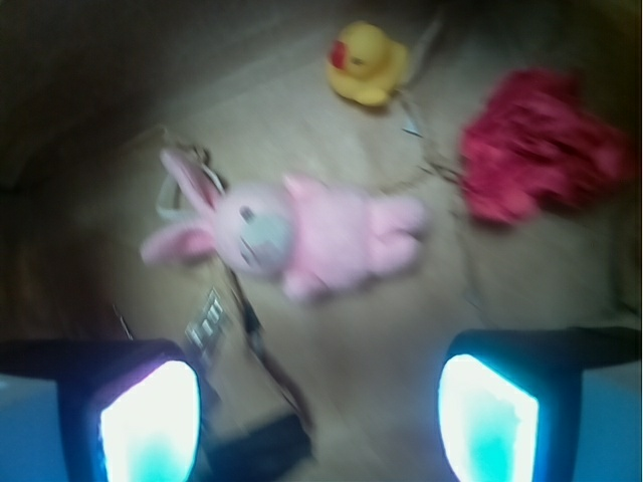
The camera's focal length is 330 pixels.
the keys seen at (205, 321) or the bunny seen at (301, 236) nearer to camera
Tell me briefly.
=> The bunny is closer.
Would the yellow rubber duck seen at (366, 65) be more than 10 inches from the camera in this shot? Write 1 for yes and 0 for no.
=> 0
Range to point (255, 170)? Tell me briefly.
=> It's 5.9 inches away.
The keys seen at (205, 321) to the bunny seen at (301, 236), how far? Tell me briefly.
=> I get 2.5 inches.
